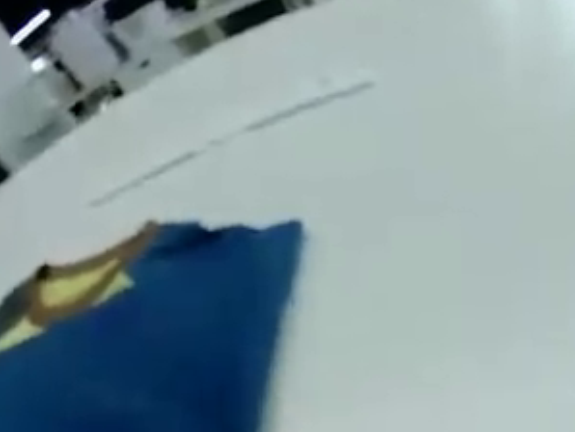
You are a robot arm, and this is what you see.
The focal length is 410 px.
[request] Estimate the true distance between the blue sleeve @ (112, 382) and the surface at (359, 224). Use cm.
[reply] 14
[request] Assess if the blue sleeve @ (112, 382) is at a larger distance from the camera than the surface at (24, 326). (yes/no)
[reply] No.
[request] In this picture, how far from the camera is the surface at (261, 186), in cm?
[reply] 26
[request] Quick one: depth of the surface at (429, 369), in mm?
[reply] 120
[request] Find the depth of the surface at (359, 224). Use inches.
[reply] 8
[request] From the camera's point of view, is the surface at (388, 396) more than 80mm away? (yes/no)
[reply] Yes.
